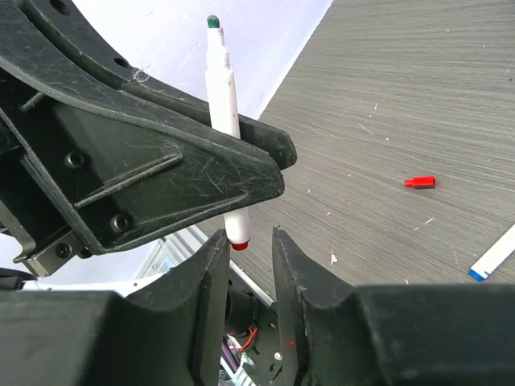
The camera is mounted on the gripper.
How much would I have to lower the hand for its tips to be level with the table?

287 millimetres.

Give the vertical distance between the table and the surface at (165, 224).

328 millimetres.

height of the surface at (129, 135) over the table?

354 millimetres.

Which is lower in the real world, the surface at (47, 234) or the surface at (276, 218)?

The surface at (276, 218).

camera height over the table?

393 millimetres.

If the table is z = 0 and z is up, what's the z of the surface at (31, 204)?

364 millimetres.

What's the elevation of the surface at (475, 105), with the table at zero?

0 millimetres.

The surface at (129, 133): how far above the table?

354 millimetres.

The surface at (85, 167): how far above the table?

356 millimetres.

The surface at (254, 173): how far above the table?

326 millimetres.

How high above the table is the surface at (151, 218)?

329 millimetres.

